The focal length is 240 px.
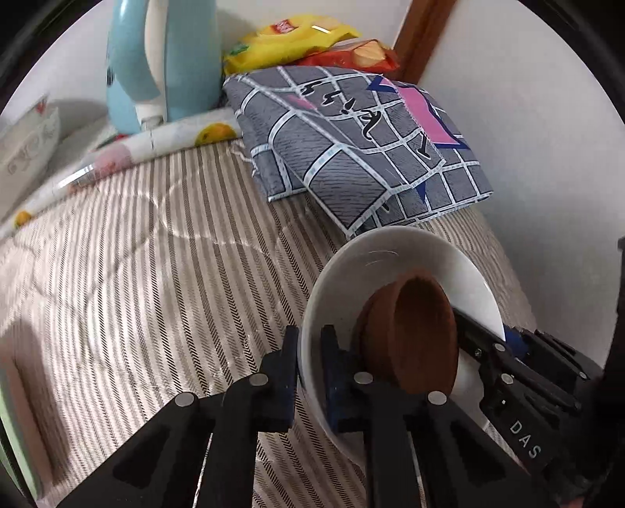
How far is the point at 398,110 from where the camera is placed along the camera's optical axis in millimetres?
198

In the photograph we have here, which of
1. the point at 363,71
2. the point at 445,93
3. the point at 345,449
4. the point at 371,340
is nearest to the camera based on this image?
the point at 345,449

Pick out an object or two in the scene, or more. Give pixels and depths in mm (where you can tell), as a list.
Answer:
- white bowl (395, 257): 126 mm
- white wall (527, 136)
- folded grey checked cloth (351, 148): 136 mm
- small brown wooden bowl (420, 332): 120 mm
- light blue kettle (164, 63)

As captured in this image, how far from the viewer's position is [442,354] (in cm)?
11.5

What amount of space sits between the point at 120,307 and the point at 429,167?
0.289 meters

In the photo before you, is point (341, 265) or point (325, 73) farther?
point (325, 73)

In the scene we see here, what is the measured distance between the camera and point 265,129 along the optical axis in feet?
0.484

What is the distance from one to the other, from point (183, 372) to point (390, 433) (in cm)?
11.8

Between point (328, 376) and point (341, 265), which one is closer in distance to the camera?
point (328, 376)

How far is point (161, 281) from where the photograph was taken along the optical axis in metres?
0.138

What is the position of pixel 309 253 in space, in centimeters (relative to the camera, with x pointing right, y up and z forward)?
(0.1, 1.3, 16.9)

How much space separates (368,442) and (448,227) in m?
0.229

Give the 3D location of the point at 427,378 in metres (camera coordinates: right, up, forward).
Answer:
(0.066, -0.060, 0.113)

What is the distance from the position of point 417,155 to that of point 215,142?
203 mm

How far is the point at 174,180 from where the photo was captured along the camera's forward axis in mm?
174

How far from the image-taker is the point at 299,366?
0.089 meters

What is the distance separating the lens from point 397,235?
118 millimetres

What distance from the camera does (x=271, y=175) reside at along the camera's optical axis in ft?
0.556
